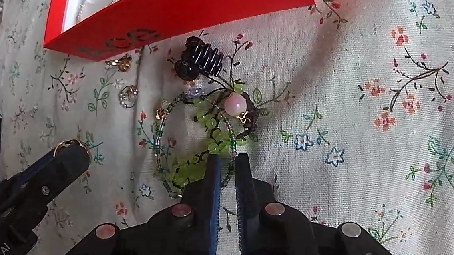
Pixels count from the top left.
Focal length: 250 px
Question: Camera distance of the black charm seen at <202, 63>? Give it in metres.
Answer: 0.129m

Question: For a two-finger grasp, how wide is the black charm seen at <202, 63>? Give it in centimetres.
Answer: 2.4cm

